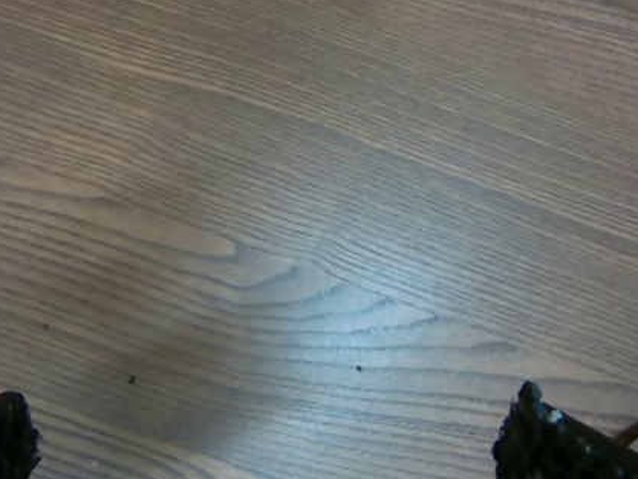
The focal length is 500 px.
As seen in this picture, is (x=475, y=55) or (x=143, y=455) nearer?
(x=143, y=455)

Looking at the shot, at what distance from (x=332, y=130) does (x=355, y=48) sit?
0.061 meters

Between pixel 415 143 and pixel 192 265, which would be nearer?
pixel 192 265

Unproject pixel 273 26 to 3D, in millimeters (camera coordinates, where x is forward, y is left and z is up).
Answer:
(328, 31, 141)

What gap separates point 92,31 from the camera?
0.305 m

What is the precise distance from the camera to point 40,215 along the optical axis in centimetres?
28.2

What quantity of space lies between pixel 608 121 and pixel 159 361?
342 mm

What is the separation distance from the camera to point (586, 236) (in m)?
0.347

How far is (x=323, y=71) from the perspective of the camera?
1.083 feet

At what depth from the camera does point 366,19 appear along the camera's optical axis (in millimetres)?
342

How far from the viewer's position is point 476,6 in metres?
0.359

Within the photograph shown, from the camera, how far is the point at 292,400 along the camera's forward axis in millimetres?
294

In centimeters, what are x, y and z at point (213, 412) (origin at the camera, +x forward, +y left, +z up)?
(28.4, 6.2, -10.1)

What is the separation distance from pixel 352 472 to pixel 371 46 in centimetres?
27.2

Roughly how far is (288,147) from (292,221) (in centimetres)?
4.8

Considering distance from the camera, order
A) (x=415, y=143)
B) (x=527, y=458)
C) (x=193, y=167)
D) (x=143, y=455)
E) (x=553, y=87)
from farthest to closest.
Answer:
(x=553, y=87) → (x=415, y=143) → (x=193, y=167) → (x=143, y=455) → (x=527, y=458)

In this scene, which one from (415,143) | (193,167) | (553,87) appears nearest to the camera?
(193,167)

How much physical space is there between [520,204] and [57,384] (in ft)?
1.019

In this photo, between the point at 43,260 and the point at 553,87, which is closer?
the point at 43,260

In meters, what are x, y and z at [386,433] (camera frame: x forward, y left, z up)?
(0.302, -0.040, -0.117)

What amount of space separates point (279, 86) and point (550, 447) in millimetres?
279

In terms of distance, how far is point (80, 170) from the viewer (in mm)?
290

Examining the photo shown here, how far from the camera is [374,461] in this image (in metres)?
0.298
